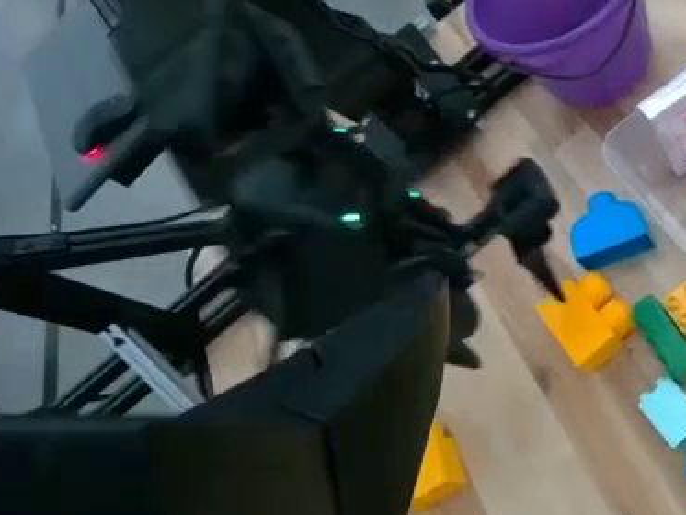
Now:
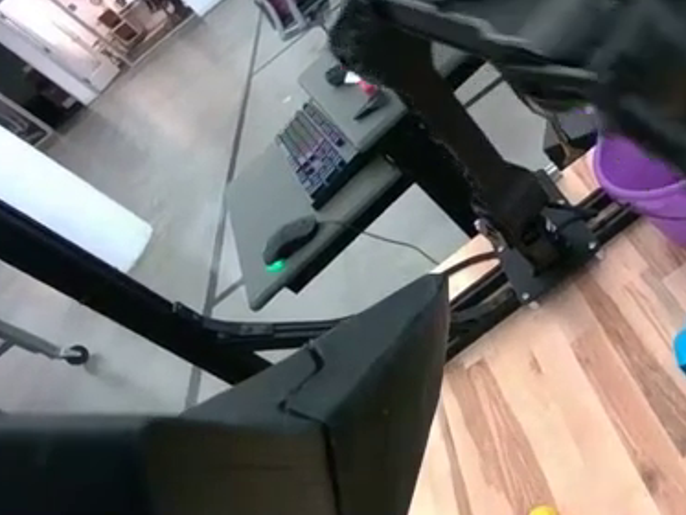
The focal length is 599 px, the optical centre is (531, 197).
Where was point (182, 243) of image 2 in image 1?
[12, 128]
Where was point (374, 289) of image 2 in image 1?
hidden
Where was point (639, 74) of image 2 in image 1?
moved
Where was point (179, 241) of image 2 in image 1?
[7, 126]
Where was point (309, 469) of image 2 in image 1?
on the gripper
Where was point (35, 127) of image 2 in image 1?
out of view
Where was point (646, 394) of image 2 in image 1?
[538, 285]
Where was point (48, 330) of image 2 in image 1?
out of view
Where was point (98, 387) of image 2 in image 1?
out of view
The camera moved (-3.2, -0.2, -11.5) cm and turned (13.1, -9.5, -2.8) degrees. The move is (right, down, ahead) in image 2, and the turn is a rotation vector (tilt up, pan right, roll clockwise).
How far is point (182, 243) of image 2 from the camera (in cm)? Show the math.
In image 1: (12, 128)
Lens distortion: too large to triangulate
Depth: about 379.5 cm
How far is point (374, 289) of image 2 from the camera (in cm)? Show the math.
In image 1: hidden, so can't triangulate
Depth: about 251.3 cm
